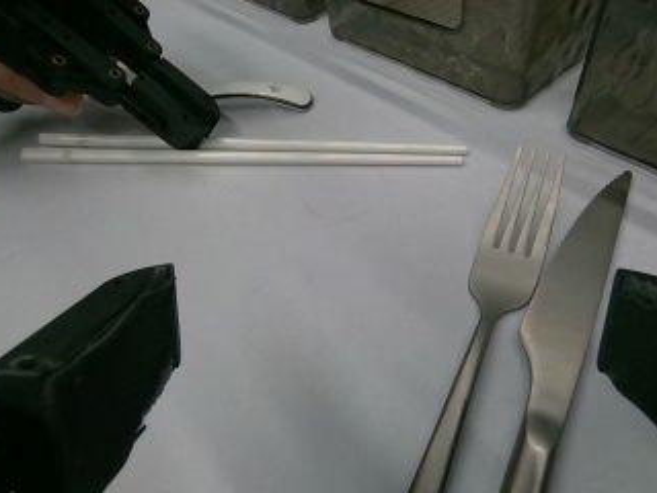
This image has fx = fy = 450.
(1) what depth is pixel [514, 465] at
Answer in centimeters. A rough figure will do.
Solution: 12 cm from the camera.
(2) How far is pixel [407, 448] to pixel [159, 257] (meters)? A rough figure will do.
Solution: Somewhere around 0.13 m.
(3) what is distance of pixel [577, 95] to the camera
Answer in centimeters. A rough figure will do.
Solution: The depth is 19 cm.
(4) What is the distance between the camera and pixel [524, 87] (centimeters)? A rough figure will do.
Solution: Looks like 21 cm.
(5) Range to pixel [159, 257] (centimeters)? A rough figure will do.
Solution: I'd estimate 20 cm.
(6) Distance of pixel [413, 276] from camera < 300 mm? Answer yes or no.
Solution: Yes
